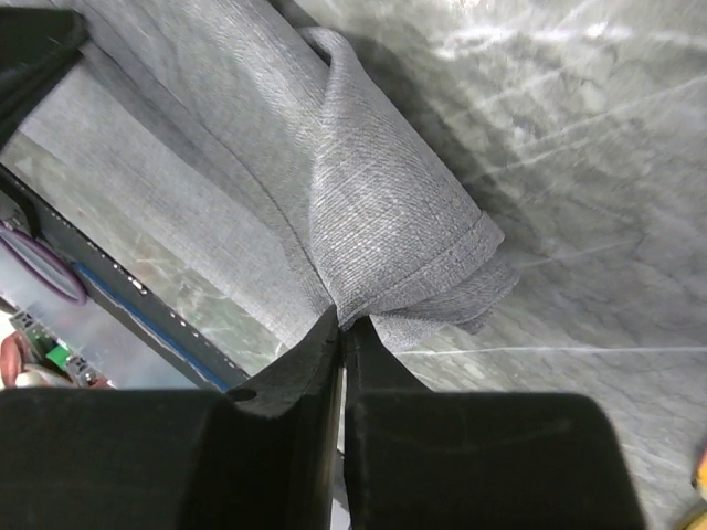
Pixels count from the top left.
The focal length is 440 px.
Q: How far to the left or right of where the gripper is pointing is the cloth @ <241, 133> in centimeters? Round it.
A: Maybe 4 cm to the left.
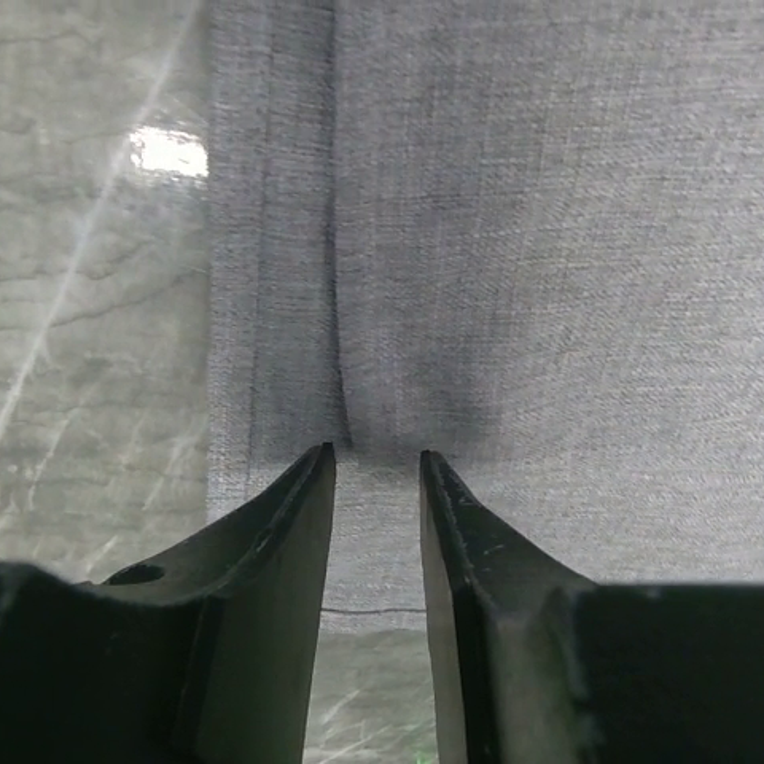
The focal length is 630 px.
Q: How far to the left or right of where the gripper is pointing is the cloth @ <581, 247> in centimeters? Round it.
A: Maybe 4 cm to the right.
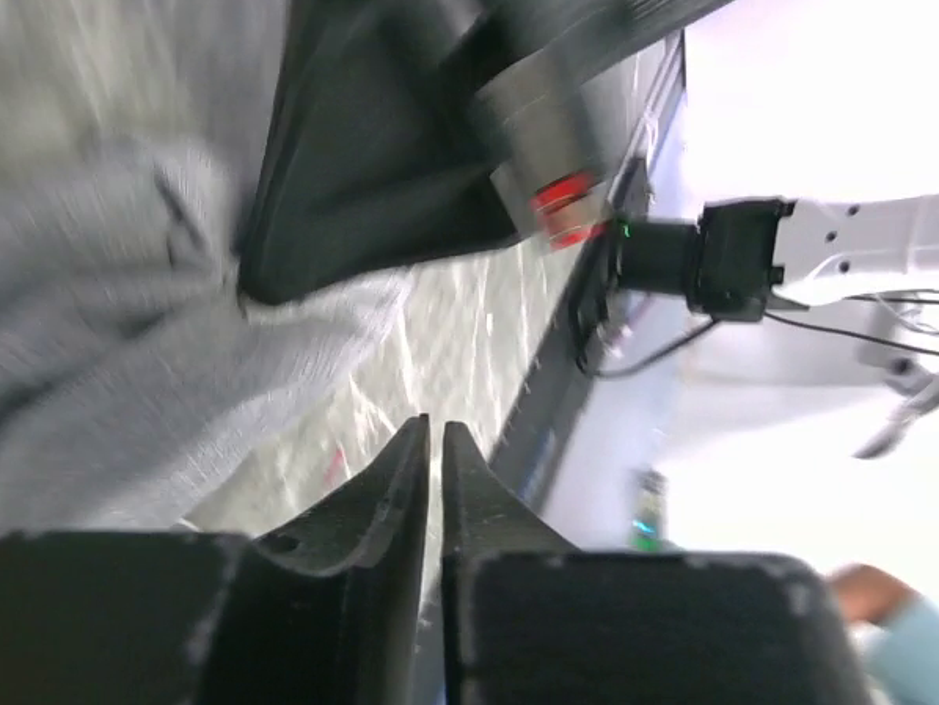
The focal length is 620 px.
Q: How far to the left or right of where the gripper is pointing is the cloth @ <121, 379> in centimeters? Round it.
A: Maybe 7 cm to the left.
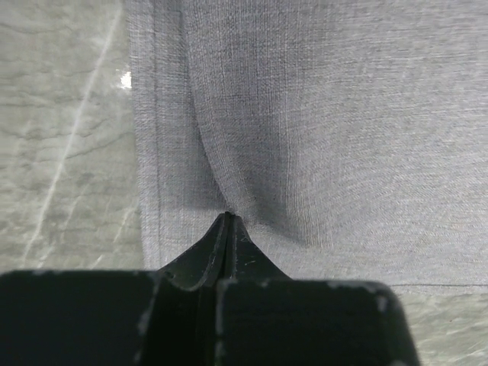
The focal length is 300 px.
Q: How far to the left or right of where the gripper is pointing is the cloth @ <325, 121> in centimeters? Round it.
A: Maybe 4 cm to the right.
